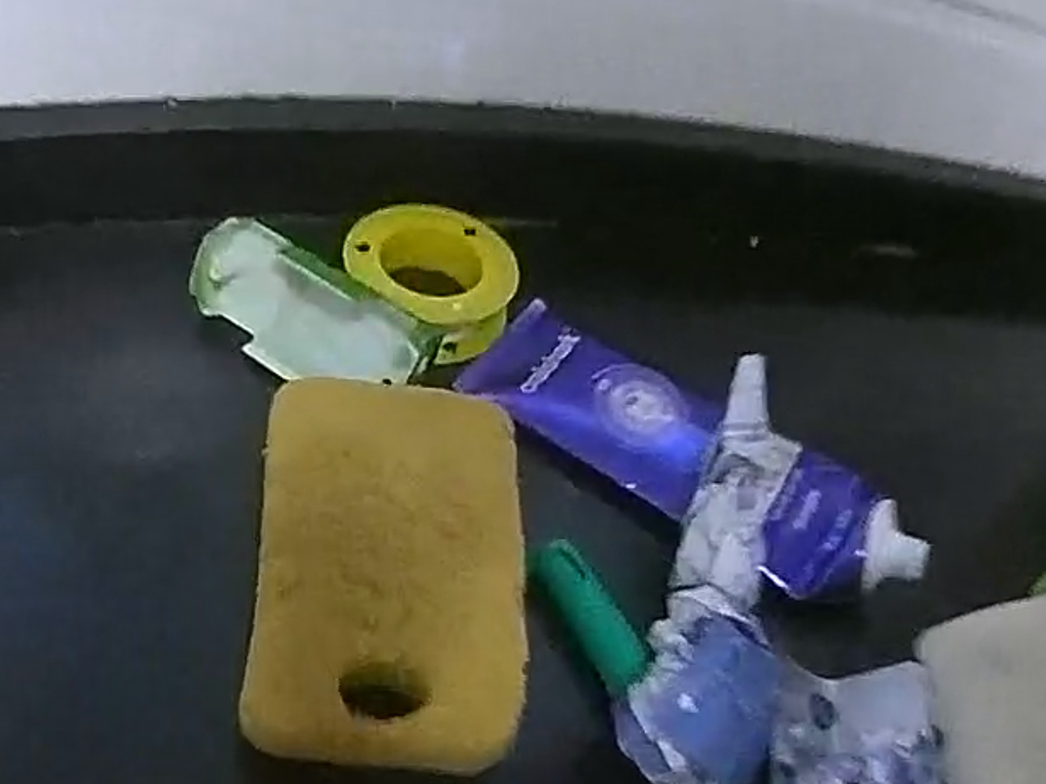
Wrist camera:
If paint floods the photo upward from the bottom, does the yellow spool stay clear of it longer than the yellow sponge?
Yes
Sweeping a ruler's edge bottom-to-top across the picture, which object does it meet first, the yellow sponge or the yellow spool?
The yellow sponge
